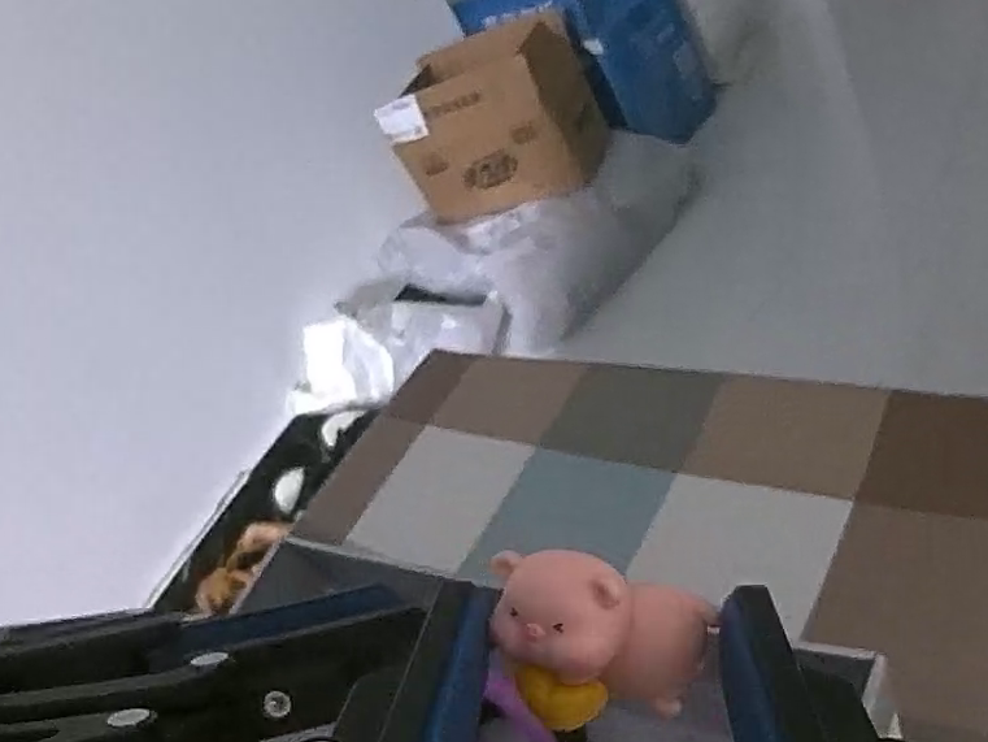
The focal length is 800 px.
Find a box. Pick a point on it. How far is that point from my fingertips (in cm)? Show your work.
Where the fingertips would meet: at (615, 620), depth: about 12.9 cm
Box: at (495, 126), depth: about 104.2 cm
Ahead = object depth - fingertip depth = 104.2 - 12.9 = 91.3 cm
Right of the fingertips: about -15.6 cm
Down from the fingertips: about -40.8 cm
Total distance = sqrt(ahead^2 + right^2 + down^2) = sqrt(91.3^2 + (-15.6)^2 + (-40.8)^2) = 101.2 cm
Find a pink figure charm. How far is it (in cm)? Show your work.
Location: (568, 612)
Edge pixels: (503, 591), (701, 666)
Apparent span = sqrt((701 - 503)^2 + (666 - 591)^2) = 212 px
Real span: about 3.2 cm
Depth = focal length * real span / apparent span = 800 * 3.2 / 212 = 12.1 cm
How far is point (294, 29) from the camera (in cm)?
99.7
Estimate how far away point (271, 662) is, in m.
0.12
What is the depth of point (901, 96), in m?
1.20
